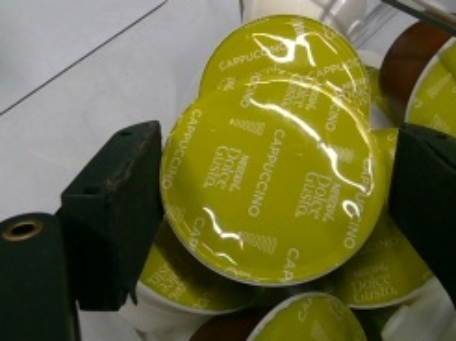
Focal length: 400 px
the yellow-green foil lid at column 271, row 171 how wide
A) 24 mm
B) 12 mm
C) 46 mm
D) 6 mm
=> C) 46 mm
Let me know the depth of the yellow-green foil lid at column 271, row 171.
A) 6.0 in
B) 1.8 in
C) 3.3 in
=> C) 3.3 in
